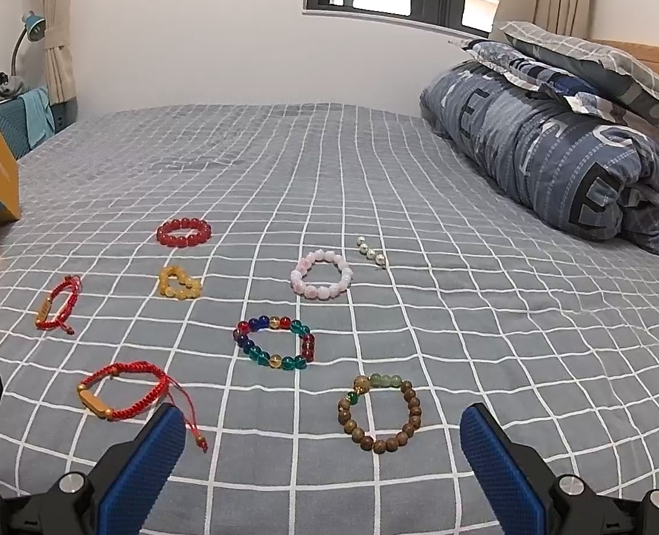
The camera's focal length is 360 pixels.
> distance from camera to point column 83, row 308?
29.7 cm
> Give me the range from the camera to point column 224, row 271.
36.4 cm
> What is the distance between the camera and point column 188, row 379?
23.5 cm
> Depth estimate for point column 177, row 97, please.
120.1 cm
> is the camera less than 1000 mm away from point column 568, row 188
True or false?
true
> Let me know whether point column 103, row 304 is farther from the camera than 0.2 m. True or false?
true
